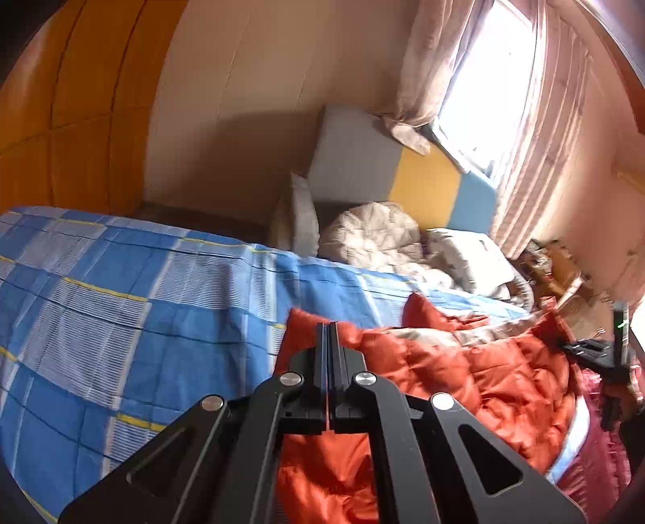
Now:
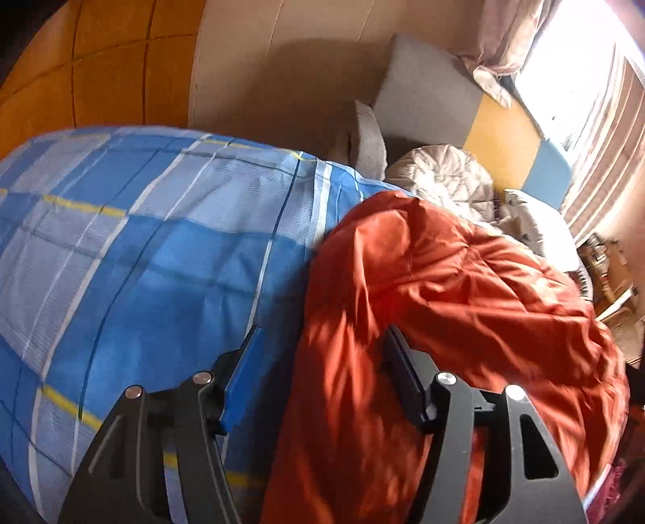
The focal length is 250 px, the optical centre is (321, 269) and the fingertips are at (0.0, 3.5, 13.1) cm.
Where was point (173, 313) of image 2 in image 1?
[203, 363]
